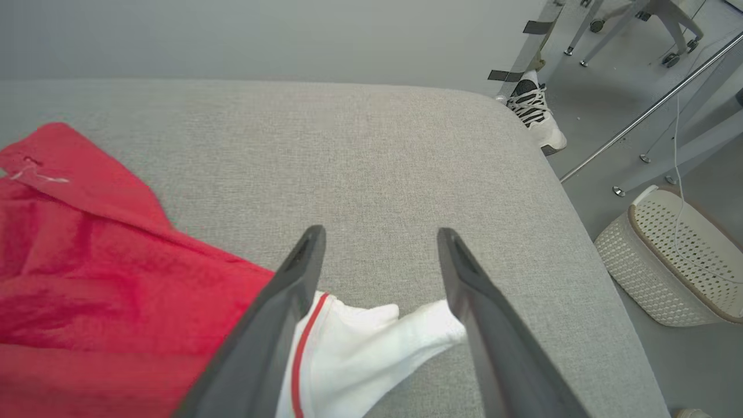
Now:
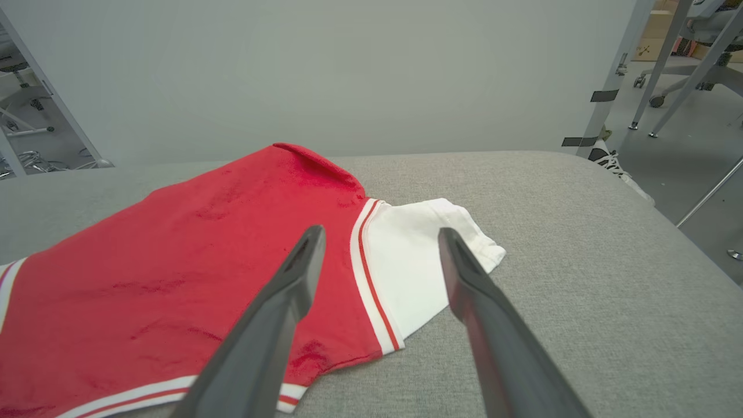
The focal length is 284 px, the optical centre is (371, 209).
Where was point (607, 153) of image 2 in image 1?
[536, 86]
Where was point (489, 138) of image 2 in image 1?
[414, 64]
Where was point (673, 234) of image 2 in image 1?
[556, 203]
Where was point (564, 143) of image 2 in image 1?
[490, 76]
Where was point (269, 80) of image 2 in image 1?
out of view
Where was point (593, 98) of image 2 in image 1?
[526, 29]
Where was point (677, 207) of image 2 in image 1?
[586, 145]
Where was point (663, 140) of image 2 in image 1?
[591, 71]
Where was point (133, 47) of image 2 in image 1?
out of view
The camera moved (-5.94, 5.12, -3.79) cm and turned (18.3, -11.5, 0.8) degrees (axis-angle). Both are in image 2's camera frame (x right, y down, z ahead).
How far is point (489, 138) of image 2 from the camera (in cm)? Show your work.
Same point in image 1: (414, 64)
Lens distortion: small
With the camera's turn undone = (414, 64) rotated by (-18.3, 11.5, -0.8) degrees = (466, 160)
Shift in x = 466 − 489 = -23 px
Pixels from centre = 466 − 371 = 95 px
Depth = (focal length × move right − pixels from centre × move ahead) ÷ shift = (284 × (-5.94) − 95 × (-3.79)) ÷ (-23) = (-1686.96 − (-360.05)) ÷ (-23) = -1326.91 ÷ (-23) = 57.7 cm
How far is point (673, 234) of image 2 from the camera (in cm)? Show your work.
Same point in image 1: (556, 203)
Lens distortion: too large to triangulate
Estimated depth ≈ 27.3 cm
